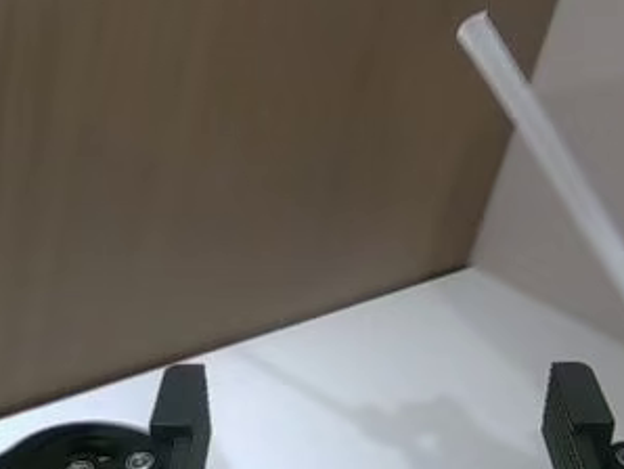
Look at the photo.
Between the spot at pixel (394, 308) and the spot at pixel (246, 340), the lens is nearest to the spot at pixel (246, 340).
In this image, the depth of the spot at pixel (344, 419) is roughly 0.539 meters.
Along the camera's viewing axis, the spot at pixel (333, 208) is 0.631 meters out.
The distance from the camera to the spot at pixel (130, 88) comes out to 0.431 meters.
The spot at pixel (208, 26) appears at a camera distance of 0.454 meters.
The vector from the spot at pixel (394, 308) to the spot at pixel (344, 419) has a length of 0.205 meters.
